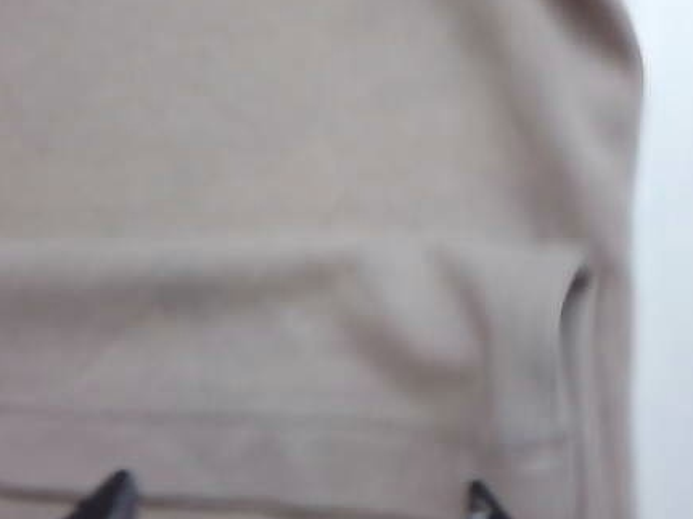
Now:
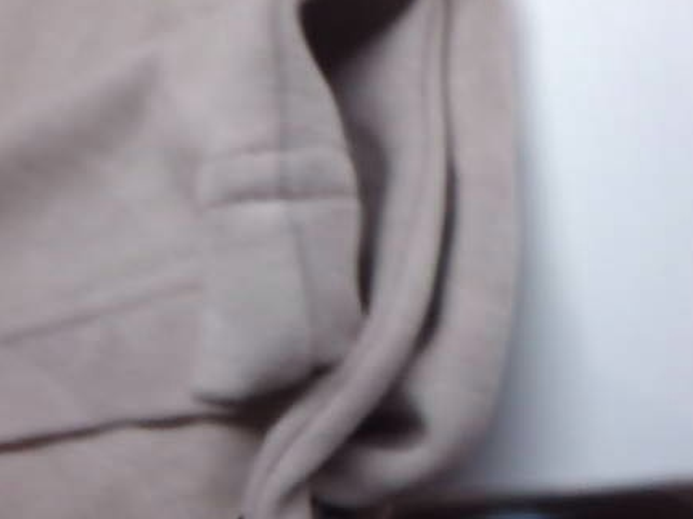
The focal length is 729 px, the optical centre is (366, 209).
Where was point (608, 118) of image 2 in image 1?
out of view
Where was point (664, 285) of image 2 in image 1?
out of view
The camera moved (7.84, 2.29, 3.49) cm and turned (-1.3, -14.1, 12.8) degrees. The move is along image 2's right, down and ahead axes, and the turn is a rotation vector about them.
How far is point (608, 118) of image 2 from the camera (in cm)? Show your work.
Same point in image 1: out of view, so can't triangulate
Depth by eye ≈ 10.0 cm
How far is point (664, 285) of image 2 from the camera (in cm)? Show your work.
Same point in image 1: out of view, so can't triangulate
Depth by eye ≈ 9.6 cm
